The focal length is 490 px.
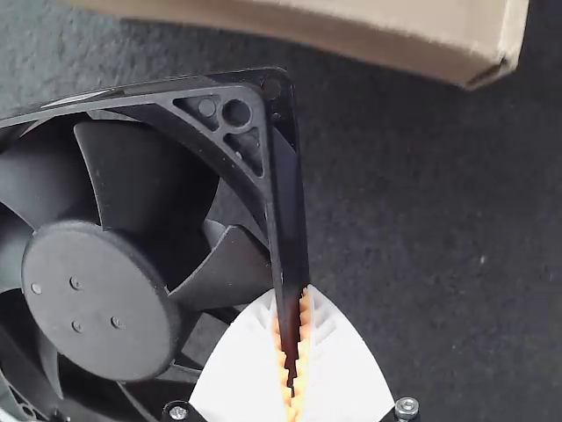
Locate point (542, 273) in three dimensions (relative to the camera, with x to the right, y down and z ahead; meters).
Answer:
(0.116, 0.024, 0.190)

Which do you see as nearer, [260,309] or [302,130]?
[260,309]

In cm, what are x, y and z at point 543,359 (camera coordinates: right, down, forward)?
(12.5, 6.7, 19.6)

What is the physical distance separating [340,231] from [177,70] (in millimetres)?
105

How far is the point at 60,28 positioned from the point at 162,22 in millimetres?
70

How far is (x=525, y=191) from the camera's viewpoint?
0.610 feet

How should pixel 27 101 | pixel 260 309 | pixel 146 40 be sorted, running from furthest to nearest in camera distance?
pixel 27 101, pixel 146 40, pixel 260 309

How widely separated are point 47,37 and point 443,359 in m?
0.271

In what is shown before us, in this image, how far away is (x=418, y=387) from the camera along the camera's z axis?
214mm

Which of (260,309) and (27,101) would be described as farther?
(27,101)

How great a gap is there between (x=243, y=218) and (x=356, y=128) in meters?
0.064

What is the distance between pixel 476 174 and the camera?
0.190 meters

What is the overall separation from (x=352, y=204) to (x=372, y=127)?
0.034m

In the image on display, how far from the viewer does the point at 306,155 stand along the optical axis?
205mm

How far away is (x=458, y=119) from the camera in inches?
7.38

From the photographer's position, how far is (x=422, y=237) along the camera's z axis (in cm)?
20.1

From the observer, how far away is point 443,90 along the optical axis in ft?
0.612

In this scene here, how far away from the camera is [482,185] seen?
7.49 inches

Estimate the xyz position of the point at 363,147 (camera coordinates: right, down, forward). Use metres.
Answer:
(0.032, -0.031, 0.199)

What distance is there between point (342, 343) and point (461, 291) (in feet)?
0.333

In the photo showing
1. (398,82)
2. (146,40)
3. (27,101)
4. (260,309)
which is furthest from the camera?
(27,101)

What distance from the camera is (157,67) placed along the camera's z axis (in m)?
0.213
